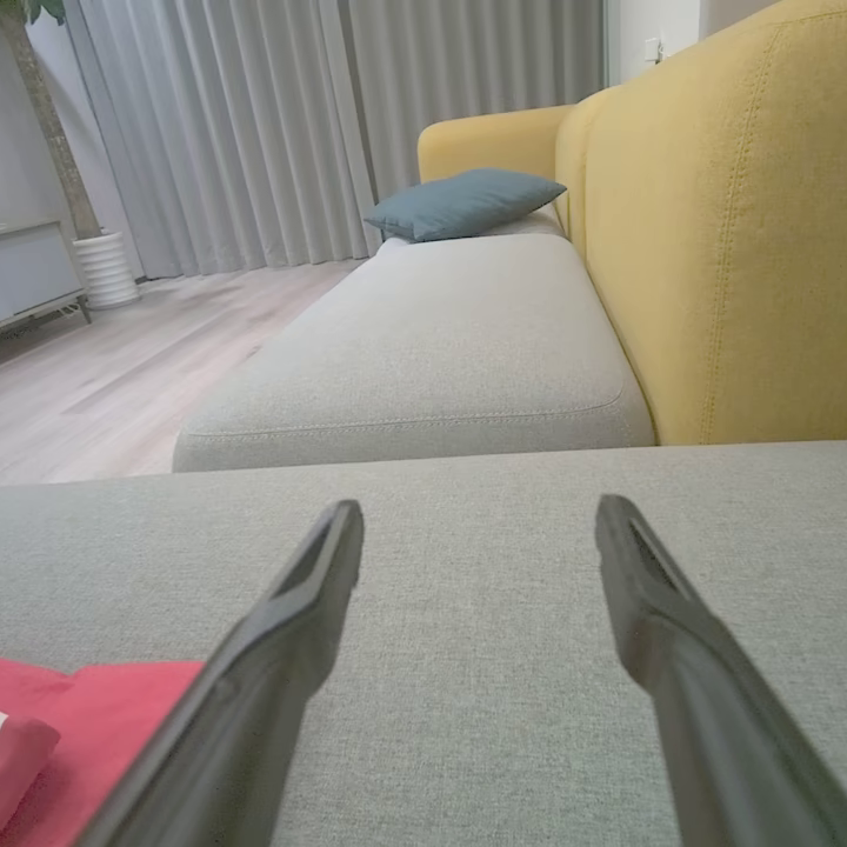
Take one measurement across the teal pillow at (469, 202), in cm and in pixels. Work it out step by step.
Physical size ≈ 52.7 cm
Endpoints: (378, 228), (550, 181)
Apparent size = sqrt((550 - 378)^2 + (228 - 181)^2) = 178 px
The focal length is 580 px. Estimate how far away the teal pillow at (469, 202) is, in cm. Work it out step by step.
Distance from the camera = focal length * physical size / apparent size = 580 * 52.7 / 178 = 171.7 cm
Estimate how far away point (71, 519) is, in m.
0.44
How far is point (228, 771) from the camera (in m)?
0.06
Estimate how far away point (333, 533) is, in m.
0.10
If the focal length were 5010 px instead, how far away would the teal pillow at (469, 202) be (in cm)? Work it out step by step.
Distance from the camera = focal length * physical size / apparent size = 5010 * 52.7 / 178 = 1483.3 cm
